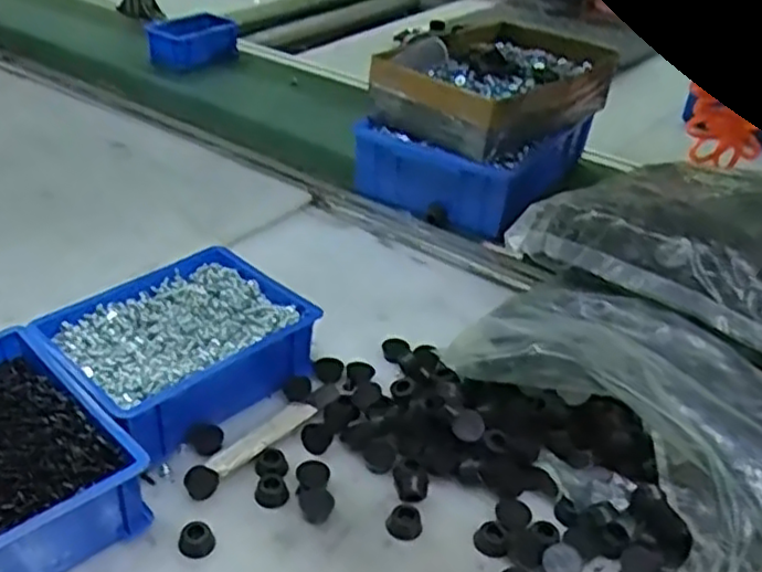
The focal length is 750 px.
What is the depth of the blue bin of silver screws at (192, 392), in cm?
62.8
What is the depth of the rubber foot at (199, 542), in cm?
51.0
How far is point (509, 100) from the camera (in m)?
0.84
